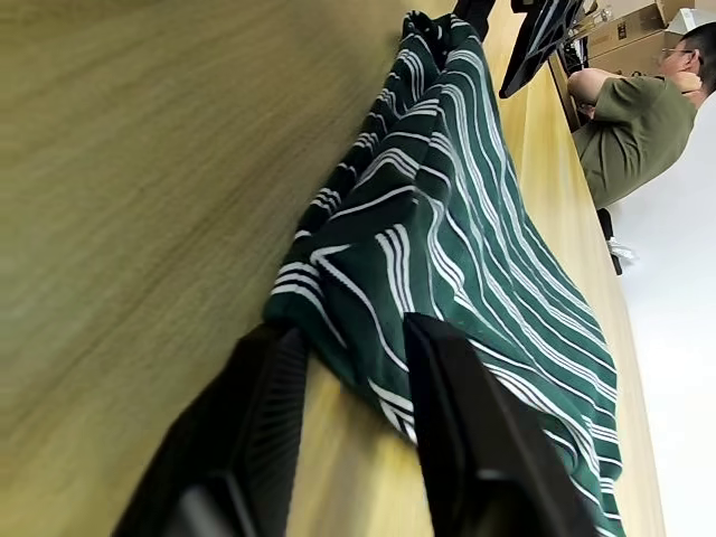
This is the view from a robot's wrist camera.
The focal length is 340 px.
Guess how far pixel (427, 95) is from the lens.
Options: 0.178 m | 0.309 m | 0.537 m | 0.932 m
0.178 m
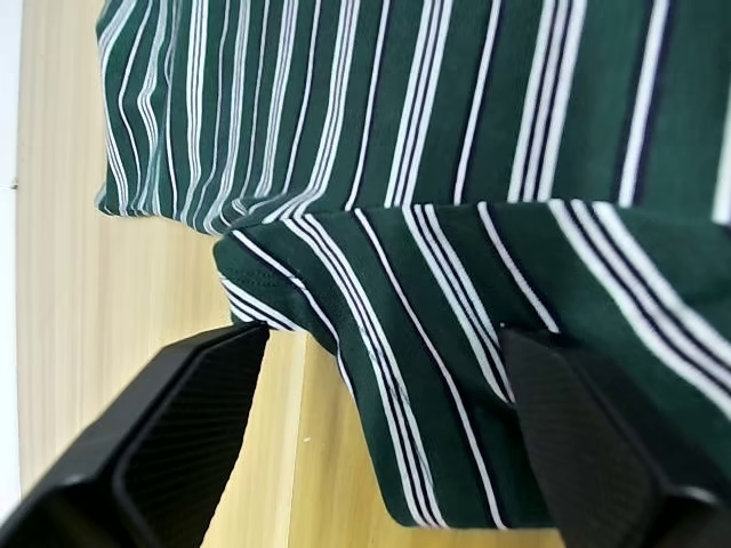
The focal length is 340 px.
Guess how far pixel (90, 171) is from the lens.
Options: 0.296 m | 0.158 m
0.296 m
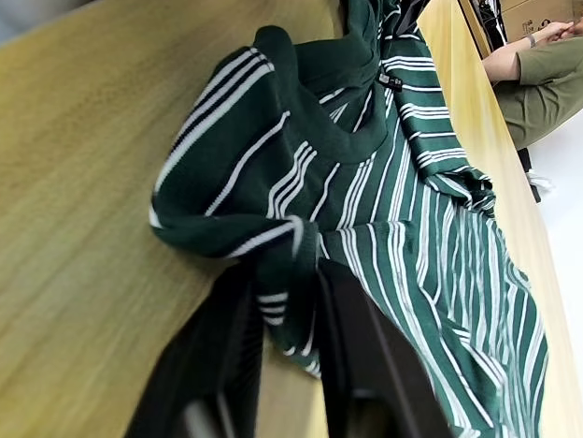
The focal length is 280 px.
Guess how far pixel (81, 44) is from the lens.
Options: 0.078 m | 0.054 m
0.078 m
